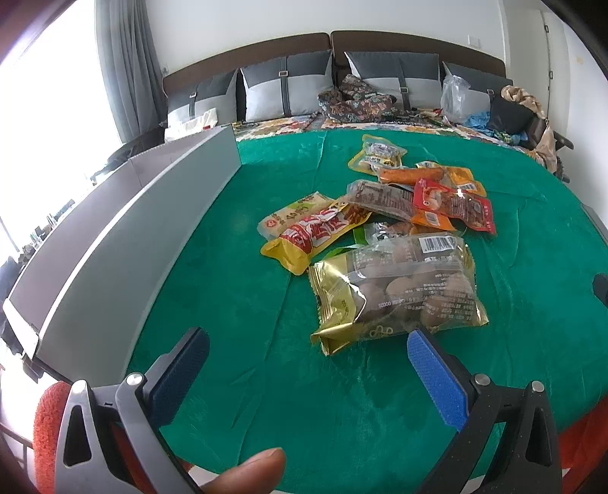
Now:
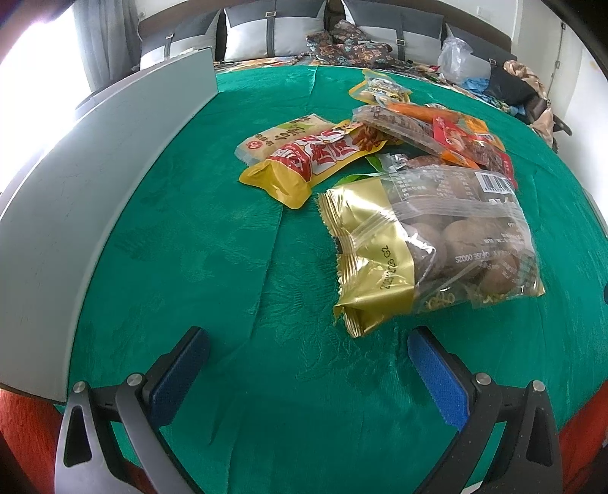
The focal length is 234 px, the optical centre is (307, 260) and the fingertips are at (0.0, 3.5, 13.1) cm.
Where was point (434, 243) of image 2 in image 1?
[369, 296]
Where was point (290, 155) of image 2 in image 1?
[295, 234]
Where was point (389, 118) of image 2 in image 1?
[368, 196]
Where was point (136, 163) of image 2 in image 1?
[179, 233]
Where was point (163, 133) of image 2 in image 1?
[198, 208]
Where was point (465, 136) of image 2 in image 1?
[446, 191]
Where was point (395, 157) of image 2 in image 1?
[378, 226]
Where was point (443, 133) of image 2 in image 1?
[422, 196]
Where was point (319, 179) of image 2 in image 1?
[317, 251]
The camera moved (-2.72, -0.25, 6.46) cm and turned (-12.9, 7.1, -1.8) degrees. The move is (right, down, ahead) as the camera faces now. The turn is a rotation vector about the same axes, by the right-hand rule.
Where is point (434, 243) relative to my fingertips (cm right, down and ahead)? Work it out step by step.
Match in image 1: (369, 296)
Lens distortion: too large to triangulate
Estimated depth ≈ 7.8 cm
Right of the camera ≈ 4.8 cm
Down from the camera ≈ -0.6 cm
From the fingertips = (right, down, depth) − fingertips = (4.8, -0.6, 7.8) − (0.0, 3.5, 13.1) = (4.8, -4.1, -5.3) cm
Is that point where the fingertips would close? no
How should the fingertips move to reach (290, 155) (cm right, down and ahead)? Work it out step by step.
Match in image 1: (295, 234)
Lens distortion: small
With the camera's turn undone = (295, 234) rotated by (12.9, -7.1, 1.8) degrees = (266, 177)
Parallax in x = 266 − 290 = -24 px
Pixels from centre = 266 − 307 = -41 px
Depth = (focal length × move right − pixels from centre × move ahead) ÷ parallax = (234 × (-2.72) − (-41) × 6.46) ÷ (-24) = (-636.48 − (-264.86)) ÷ (-24) = -371.62 ÷ (-24) = 15.5 cm
Right of the camera ≈ -1.2 cm
Down from the camera ≈ -7.5 cm
From the fingertips = (right, down, depth) − fingertips = (-1.2, -7.5, 15.5) − (0.0, 3.5, 13.1) = (-1.2, -11.0, 2.4) cm
Is that point where the fingertips would close? no
